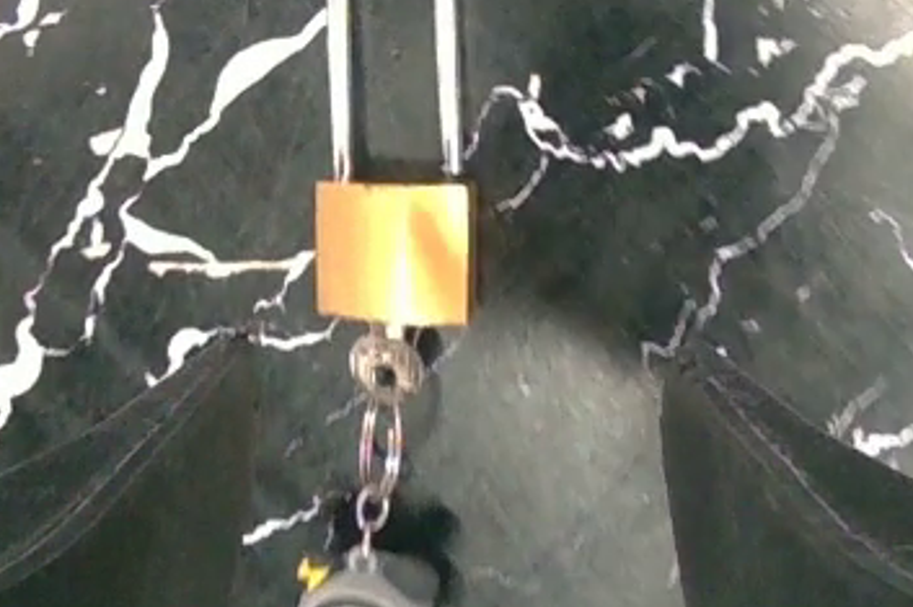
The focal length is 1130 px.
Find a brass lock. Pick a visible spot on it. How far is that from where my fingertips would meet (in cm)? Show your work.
Where the fingertips would meet: at (410, 356), depth: about 14.9 cm
Brass lock: at (397, 226), depth: about 20.4 cm
Forward = object depth - fingertip depth = 20.4 - 14.9 = 5.5 cm
Right of the fingertips: about -0.5 cm
Down from the fingertips: about -1.7 cm
Straight-line distance = sqrt(forward^2 + right^2 + down^2) = sqrt(5.5^2 + (-0.5)^2 + (-1.7)^2) = 5.8 cm
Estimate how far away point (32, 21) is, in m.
0.230
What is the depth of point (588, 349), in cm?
21.4
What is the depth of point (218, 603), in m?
0.129
